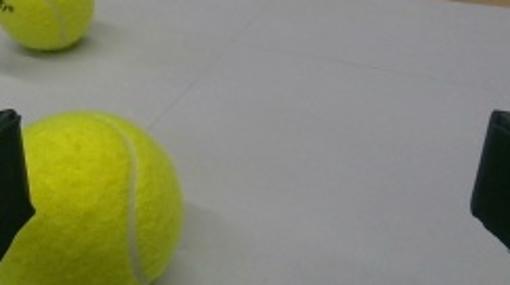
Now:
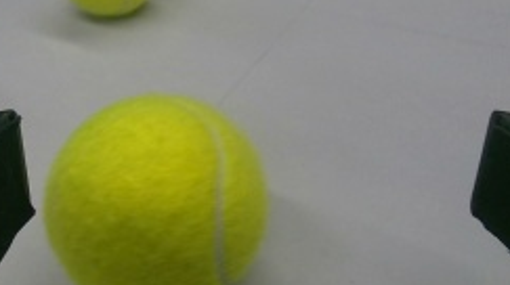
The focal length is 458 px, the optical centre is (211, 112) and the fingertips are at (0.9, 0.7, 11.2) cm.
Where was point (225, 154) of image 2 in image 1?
[138, 159]
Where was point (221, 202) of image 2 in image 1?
[134, 201]
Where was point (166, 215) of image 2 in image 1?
[81, 213]
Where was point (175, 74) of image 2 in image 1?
[108, 102]
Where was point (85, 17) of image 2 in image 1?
[22, 51]
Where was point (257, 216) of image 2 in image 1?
[169, 216]
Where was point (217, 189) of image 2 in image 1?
[130, 190]
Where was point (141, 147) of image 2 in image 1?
[59, 154]
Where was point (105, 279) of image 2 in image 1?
[25, 277]
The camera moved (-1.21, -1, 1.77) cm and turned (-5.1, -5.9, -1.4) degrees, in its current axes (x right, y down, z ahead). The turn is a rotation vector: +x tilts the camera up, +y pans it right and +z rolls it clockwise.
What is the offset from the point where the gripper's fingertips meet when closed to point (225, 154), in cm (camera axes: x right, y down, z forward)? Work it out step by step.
In image 1: (138, 159)
Lens distortion: small
Corrected for the turn = (138, 159) rotated by (5.1, 5.9, 1.4) degrees = (185, 117)
Parallax in x = 185 - 225 = -40 px
Pixels from centre = 185 - 211 = -26 px
Depth = (focal length * move right - pixels from centre * move ahead) / parallax = (458 * (-1.21) - (-26) * 1.77) / (-40) = (-554.18 - (-46.02)) / (-40) = -508.16 / (-40) = 12.7 cm
Right of the camera = (x - centre x) * depth / focal length = (225 - 211) * 12.7 / 458 = 0.4 cm
Down from the camera = (y - centre y) * depth / focal length = (154 - 112) * 12.7 / 458 = 1.2 cm
From the fingertips = (right, down, depth) - fingertips = (0.4, 1.2, 12.7) - (0.9, 0.7, 11.2) = (-0.5, 0.5, 1.5) cm
Between the fingers? maybe
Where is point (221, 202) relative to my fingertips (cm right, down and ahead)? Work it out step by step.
In image 1: (134, 201)
Lens distortion: small
Corrected for the turn = (134, 201) rotated by (5.1, 5.9, 1.4) degrees = (181, 157)
Parallax in y = 157 - 202 = -45 px
Pixels from centre = 157 - 112 = 45 px
Depth = (focal length * move down - pixels from centre * move ahead) / parallax = (458 * (-1) - 45 * 1.77) / (-45) = (-458 - 79.65) / (-45) = -537.65 / (-45) = 11.9 cm
Right of the camera = (x - centre x) * depth / focal length = (221 - 211) * 11.9 / 458 = 0.3 cm
Down from the camera = (y - centre y) * depth / focal length = (202 - 112) * 11.9 / 458 = 2.3 cm
From the fingertips = (right, down, depth) - fingertips = (0.3, 2.3, 11.9) - (0.9, 0.7, 11.2) = (-0.6, 1.6, 0.7) cm
Between the fingers? no
